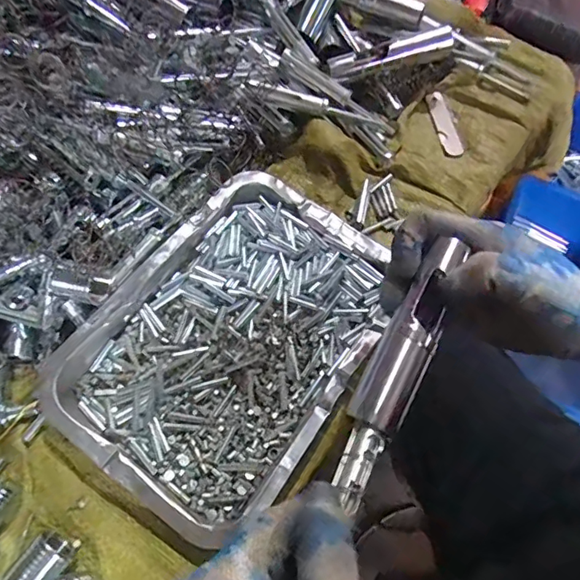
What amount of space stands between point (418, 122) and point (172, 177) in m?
0.254

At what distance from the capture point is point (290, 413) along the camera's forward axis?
13.49 inches

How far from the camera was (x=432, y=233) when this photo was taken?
281 mm

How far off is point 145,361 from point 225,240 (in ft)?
0.385

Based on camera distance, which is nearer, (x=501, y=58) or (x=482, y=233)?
(x=482, y=233)

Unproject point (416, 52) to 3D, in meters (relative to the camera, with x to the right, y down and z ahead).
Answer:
(0.123, -0.231, 0.456)

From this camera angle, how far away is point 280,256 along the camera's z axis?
0.390 meters

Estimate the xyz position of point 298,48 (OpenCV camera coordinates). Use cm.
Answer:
(0.9, -24.2, 47.1)

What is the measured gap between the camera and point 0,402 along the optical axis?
1.130ft

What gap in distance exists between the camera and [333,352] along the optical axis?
0.360 meters

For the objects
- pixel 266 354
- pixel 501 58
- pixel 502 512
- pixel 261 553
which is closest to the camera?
pixel 261 553

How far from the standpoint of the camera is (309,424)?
12.91 inches

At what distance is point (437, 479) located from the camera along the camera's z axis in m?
0.485

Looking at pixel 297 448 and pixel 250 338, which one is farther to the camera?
pixel 250 338

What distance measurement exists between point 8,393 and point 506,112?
1.695 feet

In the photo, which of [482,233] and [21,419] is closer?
[482,233]

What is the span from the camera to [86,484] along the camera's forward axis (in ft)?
1.076

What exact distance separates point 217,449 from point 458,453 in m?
0.280

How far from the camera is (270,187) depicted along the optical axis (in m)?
0.408

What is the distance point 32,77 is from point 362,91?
30.1cm

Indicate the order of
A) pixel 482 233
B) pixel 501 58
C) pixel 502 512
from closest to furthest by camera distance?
1. pixel 482 233
2. pixel 502 512
3. pixel 501 58

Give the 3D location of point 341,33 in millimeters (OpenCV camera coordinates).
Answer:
(55, -276, 505)

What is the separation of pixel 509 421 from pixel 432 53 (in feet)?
1.240
